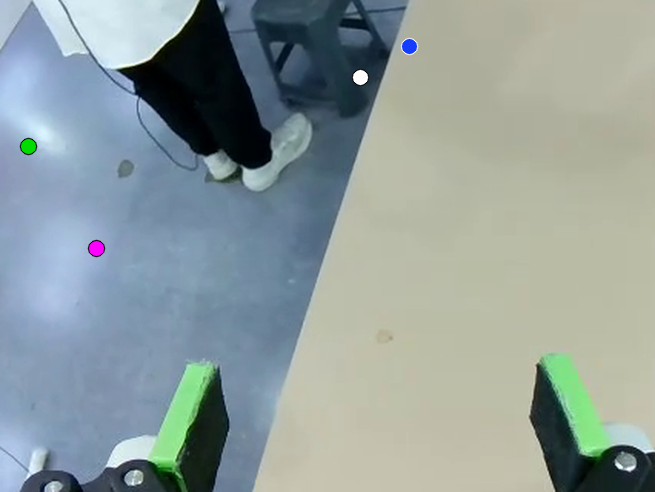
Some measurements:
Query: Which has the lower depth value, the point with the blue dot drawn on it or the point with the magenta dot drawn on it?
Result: point with the blue dot drawn on it
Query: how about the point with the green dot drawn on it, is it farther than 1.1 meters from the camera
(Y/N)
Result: Y.
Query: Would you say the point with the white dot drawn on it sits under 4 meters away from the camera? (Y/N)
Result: Y.
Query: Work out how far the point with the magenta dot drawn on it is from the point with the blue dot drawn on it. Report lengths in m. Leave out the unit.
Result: 1.60
